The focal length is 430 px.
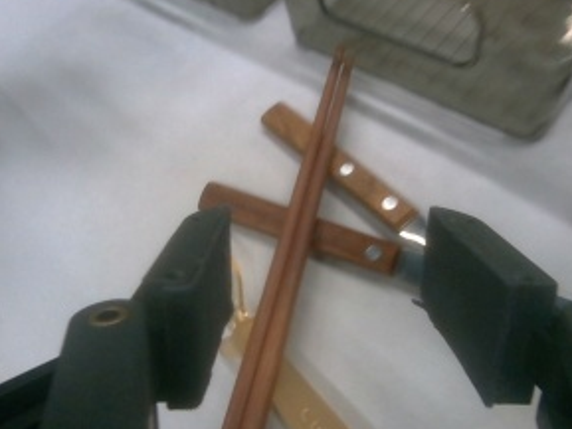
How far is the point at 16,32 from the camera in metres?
0.343

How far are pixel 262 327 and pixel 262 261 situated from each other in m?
0.040

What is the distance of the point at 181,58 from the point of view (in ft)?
0.921

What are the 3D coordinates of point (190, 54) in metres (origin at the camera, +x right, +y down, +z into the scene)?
(-0.062, -0.105, 0.281)

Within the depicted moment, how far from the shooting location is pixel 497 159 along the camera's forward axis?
0.194 m

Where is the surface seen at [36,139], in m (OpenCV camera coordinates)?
(-0.160, -0.048, 0.275)

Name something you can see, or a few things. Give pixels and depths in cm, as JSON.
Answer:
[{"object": "chopsticks", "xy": [289, 238], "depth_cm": 18.3}]

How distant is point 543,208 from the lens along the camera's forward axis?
0.178m

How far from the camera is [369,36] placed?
8.20 inches

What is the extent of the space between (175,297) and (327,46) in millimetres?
204

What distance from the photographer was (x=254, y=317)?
0.170 metres

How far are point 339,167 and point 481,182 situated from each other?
0.208ft

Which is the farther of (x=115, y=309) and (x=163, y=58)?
(x=163, y=58)

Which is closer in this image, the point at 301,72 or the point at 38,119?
the point at 301,72

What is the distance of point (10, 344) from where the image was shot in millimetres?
206

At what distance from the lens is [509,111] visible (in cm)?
18.3

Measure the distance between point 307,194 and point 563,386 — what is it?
0.136 metres

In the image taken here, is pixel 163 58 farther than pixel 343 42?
Yes
